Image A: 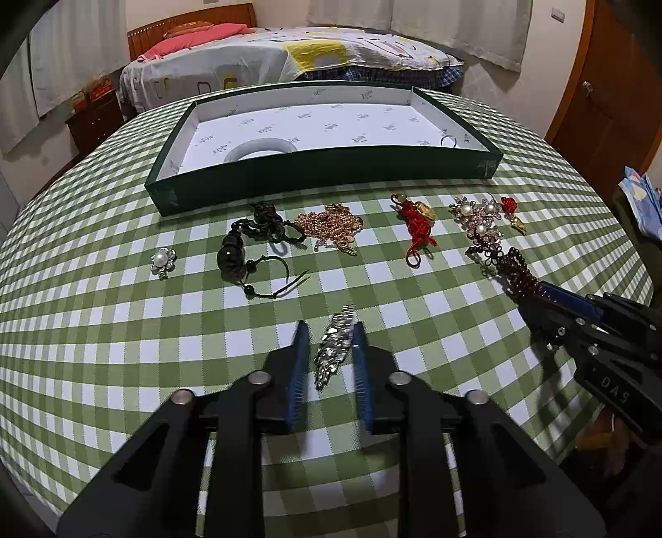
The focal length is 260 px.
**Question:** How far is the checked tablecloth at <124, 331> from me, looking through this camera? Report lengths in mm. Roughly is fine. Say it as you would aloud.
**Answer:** one hundred eighteen millimetres

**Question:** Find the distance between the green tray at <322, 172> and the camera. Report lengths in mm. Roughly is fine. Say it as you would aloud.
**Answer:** one hundred eighty-four millimetres

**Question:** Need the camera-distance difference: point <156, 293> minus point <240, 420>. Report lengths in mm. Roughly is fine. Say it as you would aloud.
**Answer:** seventy-eight millimetres

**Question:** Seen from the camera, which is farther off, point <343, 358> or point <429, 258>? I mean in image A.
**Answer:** point <429, 258>

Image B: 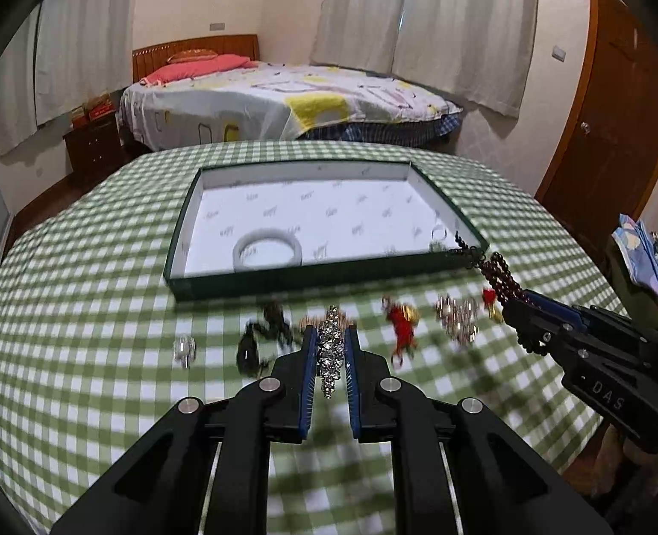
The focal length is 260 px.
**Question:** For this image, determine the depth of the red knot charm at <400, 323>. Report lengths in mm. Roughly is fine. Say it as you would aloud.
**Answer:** two hundred eleven millimetres

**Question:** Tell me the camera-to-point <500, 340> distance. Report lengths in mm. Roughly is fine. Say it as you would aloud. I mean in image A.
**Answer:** one hundred twenty-eight millimetres

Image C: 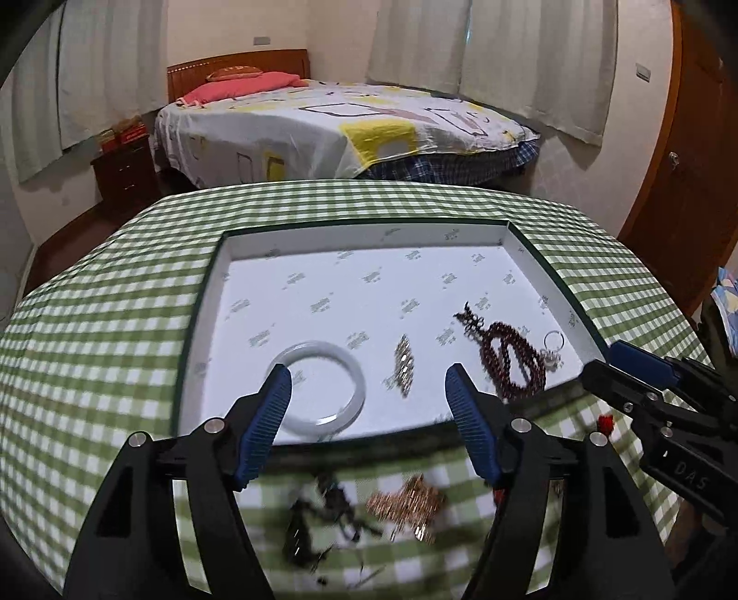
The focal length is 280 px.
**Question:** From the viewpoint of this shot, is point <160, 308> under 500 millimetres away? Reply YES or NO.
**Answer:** YES

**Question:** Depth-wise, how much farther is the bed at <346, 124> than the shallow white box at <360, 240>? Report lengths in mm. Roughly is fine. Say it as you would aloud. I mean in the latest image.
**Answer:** one hundred ninety-seven millimetres

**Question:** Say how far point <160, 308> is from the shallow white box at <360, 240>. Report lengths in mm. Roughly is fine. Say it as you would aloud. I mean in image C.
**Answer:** two hundred eighteen millimetres

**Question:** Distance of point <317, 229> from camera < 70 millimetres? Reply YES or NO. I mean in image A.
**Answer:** NO

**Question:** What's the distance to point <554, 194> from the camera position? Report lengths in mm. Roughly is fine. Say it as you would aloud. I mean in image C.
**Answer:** one thousand three hundred eighty-two millimetres

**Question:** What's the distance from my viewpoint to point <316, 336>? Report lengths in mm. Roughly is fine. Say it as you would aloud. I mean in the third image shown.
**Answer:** two hundred seventeen millimetres

